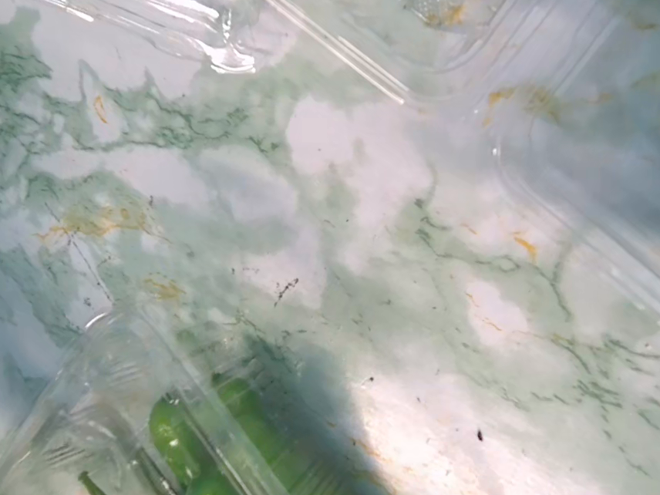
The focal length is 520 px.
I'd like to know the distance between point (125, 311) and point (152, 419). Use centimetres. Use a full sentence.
As the crow flies, point (125, 311) to point (152, 419) is 5.3 cm.
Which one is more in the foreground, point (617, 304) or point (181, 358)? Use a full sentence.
Of the two, point (617, 304) and point (181, 358), the one nearest the camera is point (617, 304).
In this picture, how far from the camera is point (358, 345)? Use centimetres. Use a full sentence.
In camera coordinates, point (358, 345) has a depth of 19.0 cm.
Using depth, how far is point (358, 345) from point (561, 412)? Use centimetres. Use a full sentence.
Point (561, 412) lies at a distance from point (358, 345) of about 7.0 cm.
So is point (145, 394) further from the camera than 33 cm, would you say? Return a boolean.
False
